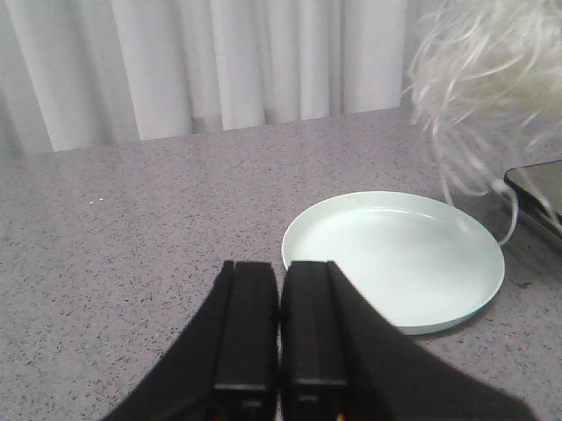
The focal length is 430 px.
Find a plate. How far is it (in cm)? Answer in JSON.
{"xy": [395, 264], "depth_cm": 37.8}
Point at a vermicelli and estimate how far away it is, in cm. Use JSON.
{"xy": [479, 71], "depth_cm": 26.7}
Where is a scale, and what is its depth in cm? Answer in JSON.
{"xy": [537, 188], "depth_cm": 40.4}
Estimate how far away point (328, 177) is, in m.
0.532
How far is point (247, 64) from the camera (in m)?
0.662
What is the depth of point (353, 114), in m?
0.717
